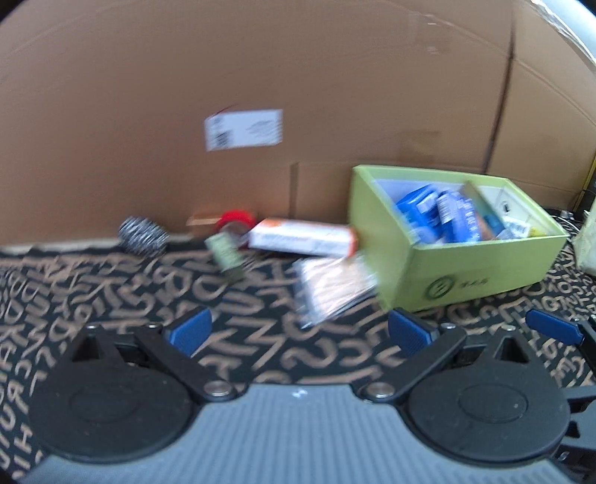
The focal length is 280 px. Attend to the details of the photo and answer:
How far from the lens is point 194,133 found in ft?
0.92

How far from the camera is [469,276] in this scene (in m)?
0.24

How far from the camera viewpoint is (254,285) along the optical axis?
28.3cm

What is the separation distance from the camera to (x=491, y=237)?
0.949 ft

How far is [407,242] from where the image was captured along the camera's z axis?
0.721 feet

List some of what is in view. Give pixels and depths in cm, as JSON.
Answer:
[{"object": "green box", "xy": [481, 261], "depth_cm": 23.3}]

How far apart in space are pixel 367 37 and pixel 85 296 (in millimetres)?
433

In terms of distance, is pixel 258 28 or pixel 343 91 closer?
pixel 258 28

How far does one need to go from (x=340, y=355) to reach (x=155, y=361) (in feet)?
0.58

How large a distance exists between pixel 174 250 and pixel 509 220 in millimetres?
446

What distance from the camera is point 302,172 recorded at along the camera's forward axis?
34.0 centimetres

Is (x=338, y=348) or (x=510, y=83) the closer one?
(x=338, y=348)

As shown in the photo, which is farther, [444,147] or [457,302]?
[444,147]

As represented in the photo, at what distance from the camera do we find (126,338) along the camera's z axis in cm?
8.2

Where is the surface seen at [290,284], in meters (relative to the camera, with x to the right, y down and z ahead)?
(-0.012, 0.043, 0.288)

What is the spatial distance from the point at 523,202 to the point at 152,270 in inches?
20.85

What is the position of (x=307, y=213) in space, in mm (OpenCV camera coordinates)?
(7, -40, 378)

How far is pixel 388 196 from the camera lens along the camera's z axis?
35.7 centimetres
